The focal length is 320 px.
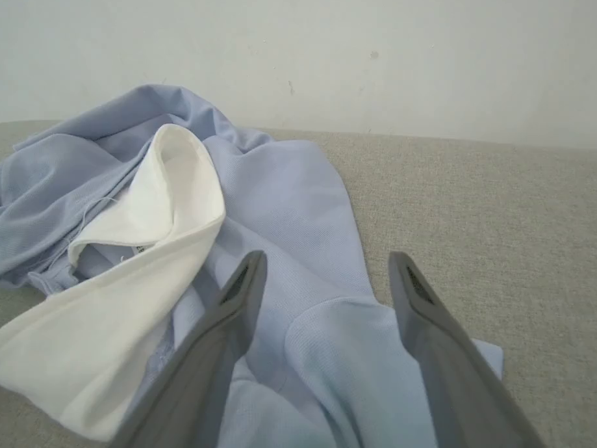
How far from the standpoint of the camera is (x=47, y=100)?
66.2cm

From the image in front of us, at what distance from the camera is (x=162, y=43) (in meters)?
0.494

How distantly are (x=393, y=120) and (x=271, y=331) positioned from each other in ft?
1.329

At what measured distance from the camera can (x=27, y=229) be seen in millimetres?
221

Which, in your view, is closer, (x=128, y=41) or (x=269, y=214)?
(x=269, y=214)

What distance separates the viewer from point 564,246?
19.3 cm

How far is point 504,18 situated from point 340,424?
1.418 ft

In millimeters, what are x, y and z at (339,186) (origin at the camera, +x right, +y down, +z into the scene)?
(32, -29, 248)

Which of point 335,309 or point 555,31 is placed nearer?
point 335,309

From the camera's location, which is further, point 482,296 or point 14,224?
point 14,224

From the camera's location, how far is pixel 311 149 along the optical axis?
0.849 ft

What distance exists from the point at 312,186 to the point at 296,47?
0.293 metres

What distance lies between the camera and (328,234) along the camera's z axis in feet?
0.707

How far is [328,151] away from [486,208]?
0.511ft

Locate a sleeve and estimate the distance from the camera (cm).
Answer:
(330, 350), 13.7 cm

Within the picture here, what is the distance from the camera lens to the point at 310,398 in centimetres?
13.4

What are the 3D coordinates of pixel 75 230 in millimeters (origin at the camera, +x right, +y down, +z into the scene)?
(-147, 4, 222)

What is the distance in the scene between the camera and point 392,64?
408 mm
